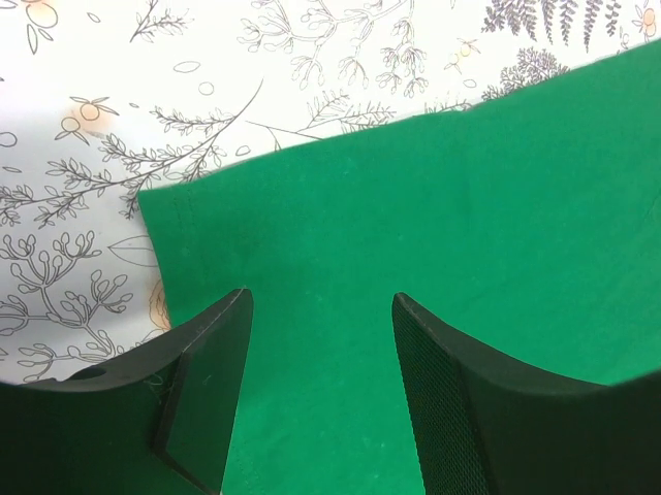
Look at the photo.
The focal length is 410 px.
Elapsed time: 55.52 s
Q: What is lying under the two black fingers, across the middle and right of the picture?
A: It is a plain green piece of fabric.
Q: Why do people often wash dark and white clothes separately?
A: They do it so that dye from the dark clothes doesn't stain the white ones.
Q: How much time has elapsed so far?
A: 55.52 seconds have elapsed.
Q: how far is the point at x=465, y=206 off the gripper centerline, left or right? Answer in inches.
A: Estimate: 3.3 inches right.
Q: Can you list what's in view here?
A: Green cloth, plant-patterned white surface, two black gripper fingers
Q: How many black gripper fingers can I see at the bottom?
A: There are two black gripper fingers.
